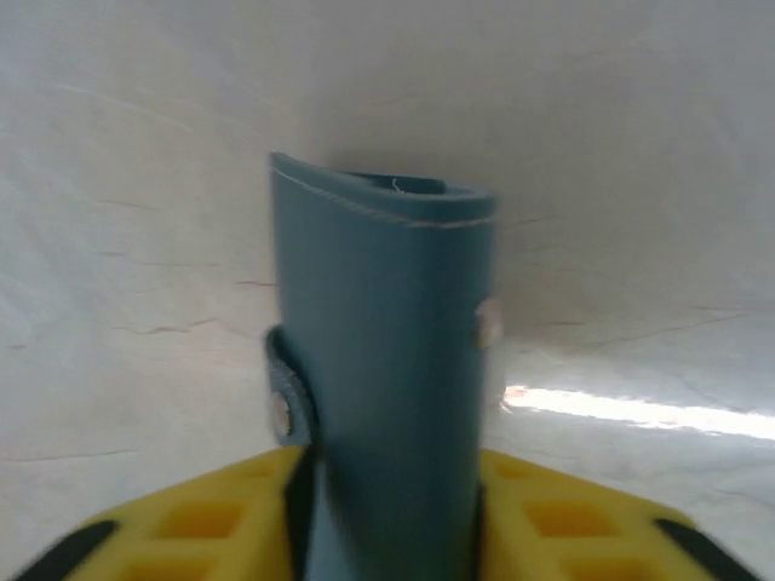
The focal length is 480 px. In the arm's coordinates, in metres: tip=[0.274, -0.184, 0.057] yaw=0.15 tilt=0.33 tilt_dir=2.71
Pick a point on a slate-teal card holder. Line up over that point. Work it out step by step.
Slate-teal card holder: at (382, 351)
Going straight down, the gripper lands at: (384, 471)
Offset right in the image ≈ 0.000 m
Offset up in the image ≈ 0.024 m
Image right, in the arm's axes = (cos(yaw), sin(yaw)) = (cos(0.15), sin(0.15)) = (0.989, 0.149)
Image up, in the arm's axes = (-sin(yaw), cos(yaw)) = (-0.149, 0.989)
Move = offset right · image right + offset up · image up = 0.000 · (0.989, 0.149) + 0.024 · (-0.149, 0.989) = (-0.004, 0.024) m
New position = tip + move = (0.274, -0.184) + (-0.004, 0.024) = (0.270, -0.160) m
Length of the move = √((-0.004)² + 0.024²) = 0.024 m
Lined up to begin with (within 0.02 m)? 0.024 ≥ 0.02, so no
